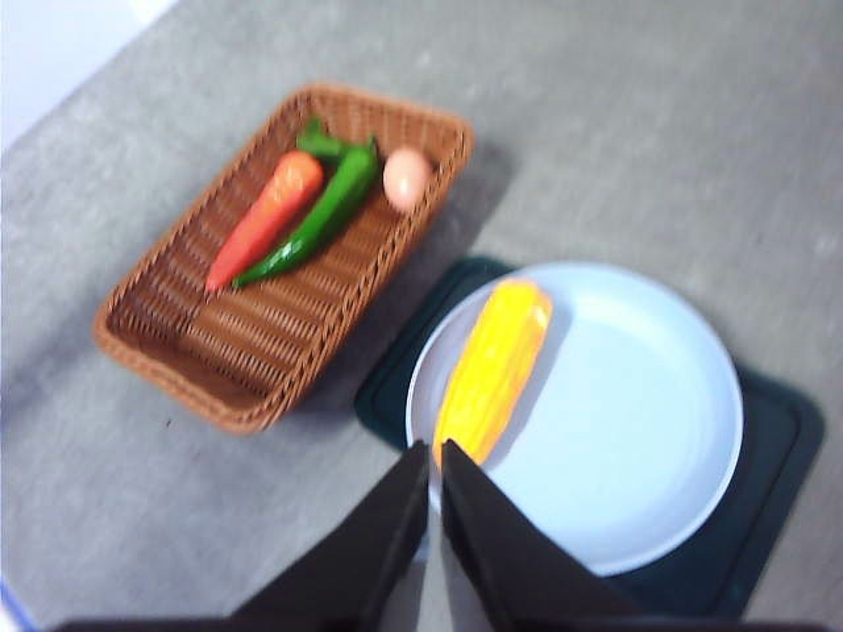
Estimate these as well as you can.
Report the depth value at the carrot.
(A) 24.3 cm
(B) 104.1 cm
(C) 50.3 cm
C
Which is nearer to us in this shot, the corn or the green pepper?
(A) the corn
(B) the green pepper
A
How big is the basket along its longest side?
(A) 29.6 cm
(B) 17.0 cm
A
